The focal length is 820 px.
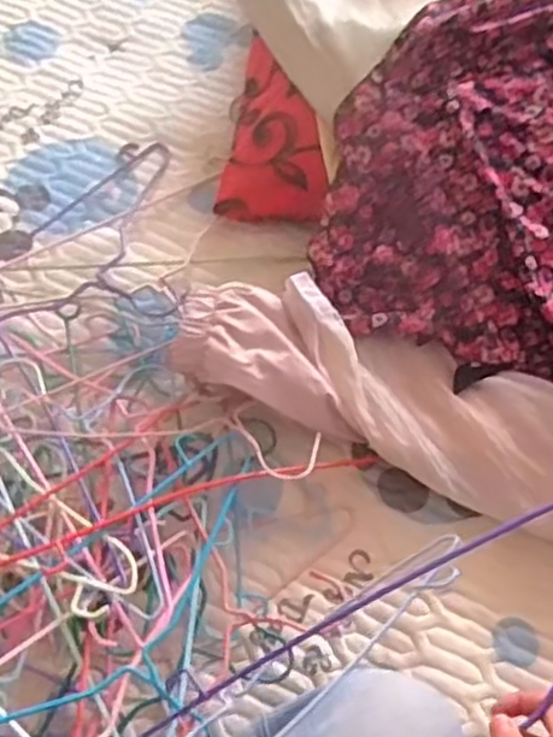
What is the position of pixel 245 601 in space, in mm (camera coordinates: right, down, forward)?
(-27, 206, 717)

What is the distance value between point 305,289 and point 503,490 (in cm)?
26.7

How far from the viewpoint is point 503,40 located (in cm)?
88.3

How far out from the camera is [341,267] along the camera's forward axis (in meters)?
0.84

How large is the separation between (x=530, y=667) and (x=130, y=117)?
76.8 centimetres

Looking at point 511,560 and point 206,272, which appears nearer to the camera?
point 511,560

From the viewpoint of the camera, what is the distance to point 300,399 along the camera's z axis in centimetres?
75.3

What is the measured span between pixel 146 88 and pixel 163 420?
486 mm

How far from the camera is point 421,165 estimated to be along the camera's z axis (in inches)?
33.35

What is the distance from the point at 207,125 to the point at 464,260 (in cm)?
38.6

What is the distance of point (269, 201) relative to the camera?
0.91 m

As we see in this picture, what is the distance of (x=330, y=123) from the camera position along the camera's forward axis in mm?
891

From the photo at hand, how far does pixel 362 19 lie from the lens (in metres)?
0.91

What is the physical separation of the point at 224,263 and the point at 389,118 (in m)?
0.23

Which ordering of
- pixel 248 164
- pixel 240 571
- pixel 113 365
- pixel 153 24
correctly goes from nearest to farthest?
pixel 240 571 < pixel 113 365 < pixel 248 164 < pixel 153 24

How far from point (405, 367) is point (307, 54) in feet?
1.21

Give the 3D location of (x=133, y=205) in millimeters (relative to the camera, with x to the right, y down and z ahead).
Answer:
(-162, -183, 950)

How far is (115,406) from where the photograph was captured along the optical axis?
788 millimetres

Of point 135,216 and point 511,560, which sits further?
point 135,216

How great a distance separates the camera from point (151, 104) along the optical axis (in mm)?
1042

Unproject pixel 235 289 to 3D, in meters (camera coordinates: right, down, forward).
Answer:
(-0.039, -0.074, 0.792)

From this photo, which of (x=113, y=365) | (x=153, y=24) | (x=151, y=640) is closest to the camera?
(x=151, y=640)

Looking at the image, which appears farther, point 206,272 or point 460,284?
point 206,272
